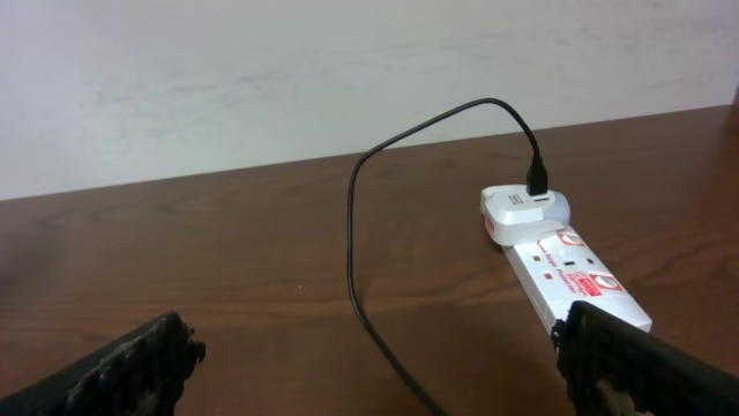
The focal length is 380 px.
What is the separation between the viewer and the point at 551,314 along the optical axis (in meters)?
0.267

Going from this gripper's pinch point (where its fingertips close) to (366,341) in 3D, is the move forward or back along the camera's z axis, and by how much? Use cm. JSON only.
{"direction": "forward", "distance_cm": 19.9}

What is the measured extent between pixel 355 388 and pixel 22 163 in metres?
0.704

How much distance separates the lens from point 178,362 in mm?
86

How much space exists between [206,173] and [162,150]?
7.7 centimetres

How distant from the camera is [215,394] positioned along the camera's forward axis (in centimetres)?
27.4

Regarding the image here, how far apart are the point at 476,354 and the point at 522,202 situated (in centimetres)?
13.6

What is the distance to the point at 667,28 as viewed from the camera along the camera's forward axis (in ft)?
1.728

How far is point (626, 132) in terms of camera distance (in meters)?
0.535

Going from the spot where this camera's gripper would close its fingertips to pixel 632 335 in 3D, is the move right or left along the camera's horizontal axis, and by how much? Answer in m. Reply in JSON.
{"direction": "right", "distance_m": 0.051}

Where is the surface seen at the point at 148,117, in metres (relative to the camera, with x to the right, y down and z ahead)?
(-0.343, -0.140, 0.586)

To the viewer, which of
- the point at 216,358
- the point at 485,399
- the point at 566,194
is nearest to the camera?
the point at 485,399

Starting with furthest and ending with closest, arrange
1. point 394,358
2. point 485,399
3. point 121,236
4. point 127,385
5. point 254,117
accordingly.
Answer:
1. point 254,117
2. point 121,236
3. point 394,358
4. point 485,399
5. point 127,385

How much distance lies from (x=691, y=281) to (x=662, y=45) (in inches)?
16.32

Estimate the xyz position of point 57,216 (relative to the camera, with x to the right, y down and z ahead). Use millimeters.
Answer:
(-485, 17, 583)

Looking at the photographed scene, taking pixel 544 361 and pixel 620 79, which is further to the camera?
pixel 620 79

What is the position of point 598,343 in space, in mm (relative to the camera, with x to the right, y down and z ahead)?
(49, 29, 78)

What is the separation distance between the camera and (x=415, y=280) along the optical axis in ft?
1.127

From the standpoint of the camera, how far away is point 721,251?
319 millimetres

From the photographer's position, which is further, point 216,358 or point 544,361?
point 216,358

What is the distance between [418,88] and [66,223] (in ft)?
1.857

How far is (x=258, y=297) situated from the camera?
14.00 inches

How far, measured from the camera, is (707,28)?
0.527 meters

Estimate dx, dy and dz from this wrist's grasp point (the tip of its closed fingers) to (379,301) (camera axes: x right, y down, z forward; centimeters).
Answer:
(1.2, 4.8, 23.4)

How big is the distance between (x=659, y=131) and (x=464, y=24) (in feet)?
1.028

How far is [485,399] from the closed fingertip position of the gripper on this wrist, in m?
0.189

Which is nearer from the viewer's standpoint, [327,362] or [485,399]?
[485,399]
